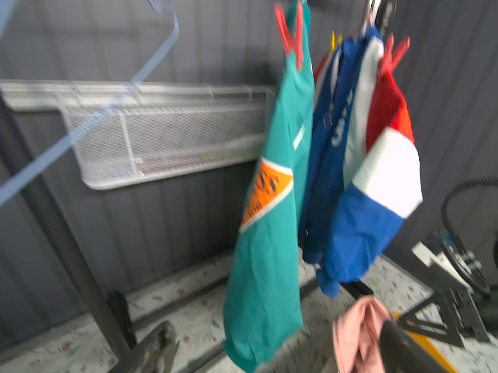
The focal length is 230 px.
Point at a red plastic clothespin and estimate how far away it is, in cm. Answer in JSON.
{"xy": [291, 43], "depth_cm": 23.6}
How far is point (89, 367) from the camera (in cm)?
45.8
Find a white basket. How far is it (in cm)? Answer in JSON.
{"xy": [224, 122], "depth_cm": 48.3}
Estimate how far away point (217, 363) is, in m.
0.487
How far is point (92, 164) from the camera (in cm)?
33.1
